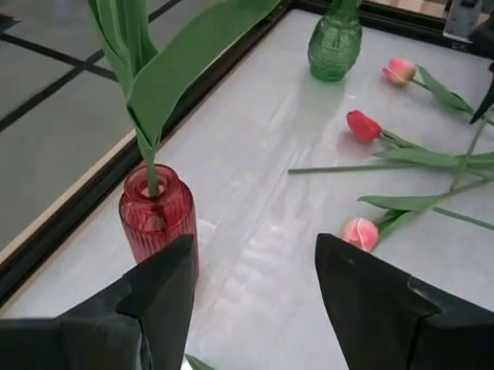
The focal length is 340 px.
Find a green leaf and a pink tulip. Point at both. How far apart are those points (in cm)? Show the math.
Green leaf: at (446, 95), depth ≈ 48.4 cm
Pink tulip: at (400, 72), depth ≈ 50.4 cm
Offset across the image ≈ 6.9 cm
Depth offset = 50.4 − 48.4 = 2.0 cm
Straight-line distance = √(offset across the image² + depth offset²) = √(6.9² + 2.0²) = 7.2 cm
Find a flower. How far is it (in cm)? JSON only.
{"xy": [360, 235], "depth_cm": 30.9}
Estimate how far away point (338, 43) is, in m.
0.472
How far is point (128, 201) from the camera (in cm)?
21.8
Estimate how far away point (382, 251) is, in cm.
34.2
